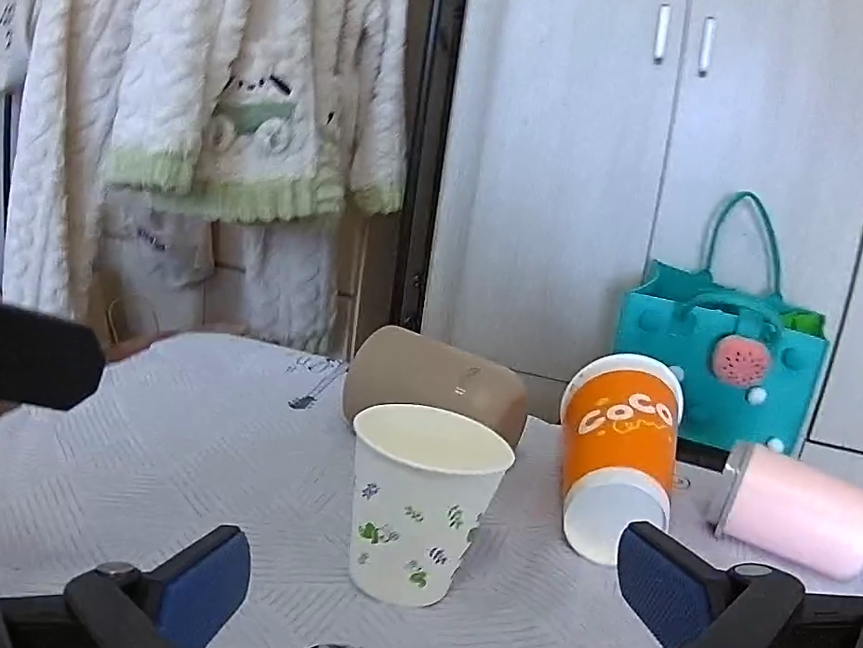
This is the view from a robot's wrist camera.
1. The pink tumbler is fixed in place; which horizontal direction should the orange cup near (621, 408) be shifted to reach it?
right
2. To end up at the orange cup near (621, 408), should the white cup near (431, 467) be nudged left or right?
right
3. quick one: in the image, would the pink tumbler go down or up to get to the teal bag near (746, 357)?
up
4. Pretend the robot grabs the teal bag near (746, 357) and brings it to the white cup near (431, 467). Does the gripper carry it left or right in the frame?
left
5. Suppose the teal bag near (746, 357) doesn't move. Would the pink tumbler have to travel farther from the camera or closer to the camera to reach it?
farther
